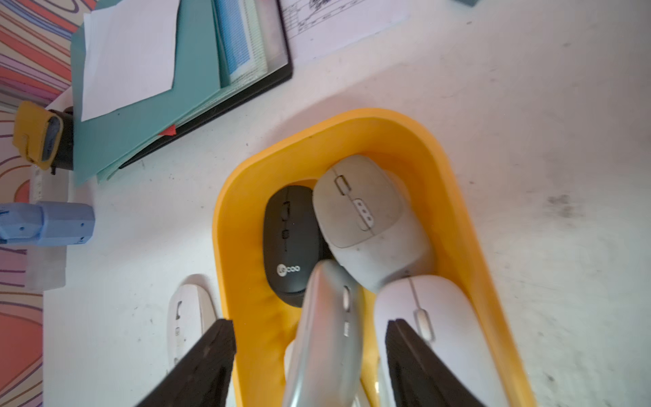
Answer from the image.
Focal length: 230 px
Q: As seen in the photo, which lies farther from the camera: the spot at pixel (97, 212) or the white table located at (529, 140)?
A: The spot at pixel (97, 212)
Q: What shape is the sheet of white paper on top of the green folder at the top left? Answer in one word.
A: Rectangular
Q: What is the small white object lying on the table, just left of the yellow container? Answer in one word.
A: Mouse
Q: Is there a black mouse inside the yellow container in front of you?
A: Yes, there is a black mouse inside the yellow container.
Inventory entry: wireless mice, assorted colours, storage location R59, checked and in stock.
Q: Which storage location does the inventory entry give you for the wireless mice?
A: The inventory entry gives the storage location as R59.
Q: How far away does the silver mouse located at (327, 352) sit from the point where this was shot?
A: 15.1 centimeters
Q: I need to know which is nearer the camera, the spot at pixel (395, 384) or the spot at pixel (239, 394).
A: The spot at pixel (395, 384)
